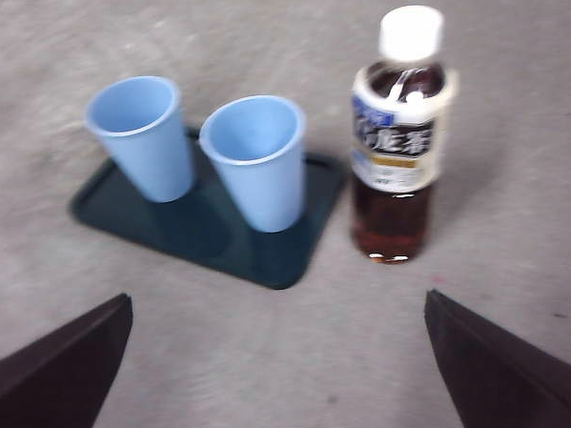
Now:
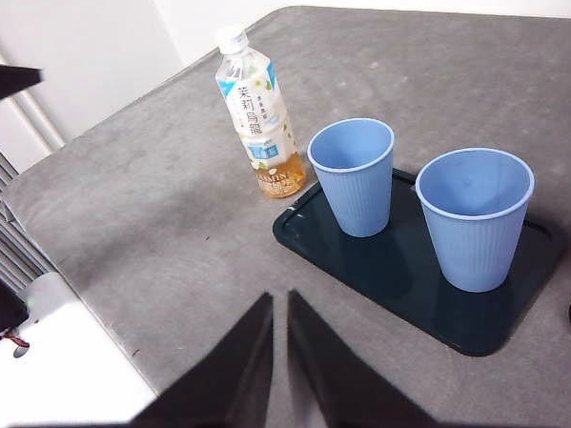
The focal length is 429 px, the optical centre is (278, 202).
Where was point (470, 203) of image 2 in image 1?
[258, 149]
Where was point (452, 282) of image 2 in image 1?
[255, 227]
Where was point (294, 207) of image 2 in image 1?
[89, 183]
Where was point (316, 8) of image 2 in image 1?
out of view
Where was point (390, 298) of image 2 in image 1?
[203, 255]
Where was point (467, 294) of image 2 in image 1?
[271, 234]
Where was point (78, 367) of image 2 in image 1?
out of view
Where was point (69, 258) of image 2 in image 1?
out of view
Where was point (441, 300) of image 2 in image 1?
[249, 246]
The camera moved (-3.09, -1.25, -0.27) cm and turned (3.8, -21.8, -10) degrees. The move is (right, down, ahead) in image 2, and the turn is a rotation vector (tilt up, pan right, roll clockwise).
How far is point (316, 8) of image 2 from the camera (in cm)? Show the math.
Match in image 1: out of view, so can't triangulate
Estimated depth ≈ 97.9 cm
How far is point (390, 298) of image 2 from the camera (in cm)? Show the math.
Match in image 1: (203, 255)
Lens distortion: small
Corrected for the turn = (203, 255) rotated by (-3.8, 21.8, 10) degrees = (357, 285)
Disparity in x = 357 - 390 = -33 px
Pixels from centre = 357 - 278 = 79 px
Depth = (focal length · move right - pixels from centre · move ahead) / disparity = (429 · (-3.09) - 79 · (-0.27)) / (-33) = (-1325.61 - (-21.33)) / (-33) = -1304.28 / (-33) = 39.5 cm
